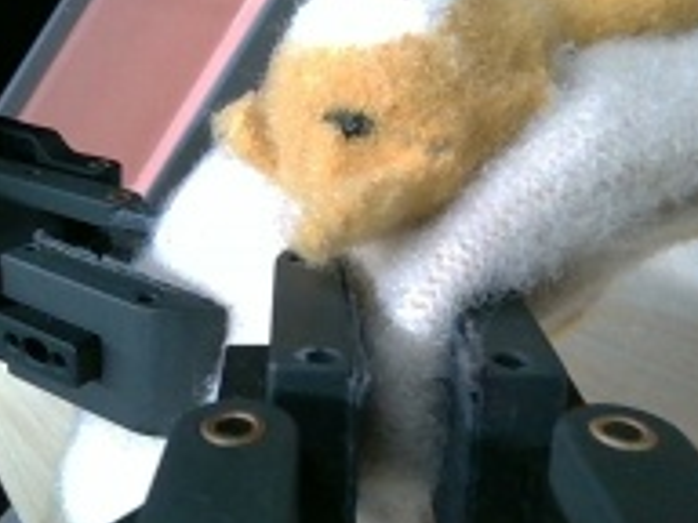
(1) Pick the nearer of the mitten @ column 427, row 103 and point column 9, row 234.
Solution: The mitten @ column 427, row 103.
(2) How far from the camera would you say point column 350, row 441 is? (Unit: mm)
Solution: About 74 mm.
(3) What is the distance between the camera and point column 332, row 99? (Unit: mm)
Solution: About 86 mm.
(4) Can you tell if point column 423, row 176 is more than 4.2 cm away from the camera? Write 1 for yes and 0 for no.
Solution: 1
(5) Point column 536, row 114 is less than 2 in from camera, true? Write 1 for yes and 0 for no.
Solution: 0
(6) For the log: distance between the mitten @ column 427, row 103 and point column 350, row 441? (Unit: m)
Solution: About 0.036 m.
